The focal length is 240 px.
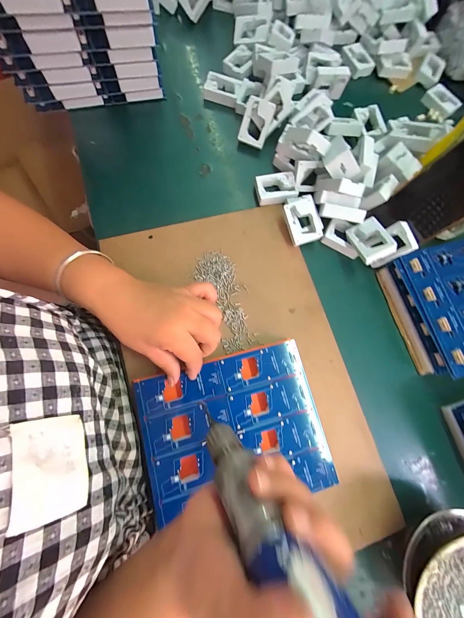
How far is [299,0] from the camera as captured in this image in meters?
0.393

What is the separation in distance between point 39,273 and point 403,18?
27.54 inches

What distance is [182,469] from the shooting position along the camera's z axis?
259 millimetres

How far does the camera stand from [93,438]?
182mm

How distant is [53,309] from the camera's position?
209mm

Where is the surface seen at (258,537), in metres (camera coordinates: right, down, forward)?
(0.015, 0.126, 0.135)

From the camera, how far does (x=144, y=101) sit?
1.257 feet

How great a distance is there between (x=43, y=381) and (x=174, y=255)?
0.684 feet

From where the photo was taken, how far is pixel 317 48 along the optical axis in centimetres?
41.2

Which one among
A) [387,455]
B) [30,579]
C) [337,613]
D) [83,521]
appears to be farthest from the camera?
[387,455]

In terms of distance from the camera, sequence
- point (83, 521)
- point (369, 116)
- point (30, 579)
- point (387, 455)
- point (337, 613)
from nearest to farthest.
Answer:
1. point (337, 613)
2. point (30, 579)
3. point (83, 521)
4. point (387, 455)
5. point (369, 116)

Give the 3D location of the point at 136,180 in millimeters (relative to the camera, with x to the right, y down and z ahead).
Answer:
(-140, -188, 360)

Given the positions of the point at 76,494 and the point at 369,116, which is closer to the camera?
the point at 76,494

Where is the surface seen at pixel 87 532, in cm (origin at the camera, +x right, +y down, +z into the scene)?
(-9.1, 14.0, 15.4)

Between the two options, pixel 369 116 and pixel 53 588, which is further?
pixel 369 116

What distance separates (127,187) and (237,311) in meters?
0.249

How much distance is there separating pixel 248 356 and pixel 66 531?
0.661 feet

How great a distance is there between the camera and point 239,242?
34.1cm

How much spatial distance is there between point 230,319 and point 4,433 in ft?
0.734

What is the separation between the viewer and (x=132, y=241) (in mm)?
327

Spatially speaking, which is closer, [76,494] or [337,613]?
[337,613]

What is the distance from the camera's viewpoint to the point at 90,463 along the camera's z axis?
171 millimetres

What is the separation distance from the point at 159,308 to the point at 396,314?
0.317 meters
